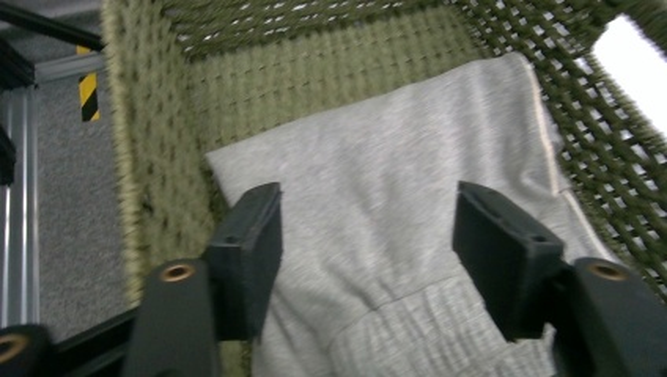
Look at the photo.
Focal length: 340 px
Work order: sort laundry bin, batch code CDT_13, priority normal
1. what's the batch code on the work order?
CDT_13
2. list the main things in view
gripper fingers, grey fabric, green woven basket, grey floor, yellow-black striped marker
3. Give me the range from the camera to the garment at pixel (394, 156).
It's 227 mm away.
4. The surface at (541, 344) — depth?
The depth is 169 mm.
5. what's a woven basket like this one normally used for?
It's normally used for holding or storing household items such as laundry.
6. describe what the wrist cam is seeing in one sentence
A grey piece of fabric lies in a green woven basket, with the black gripper fingers open above it.
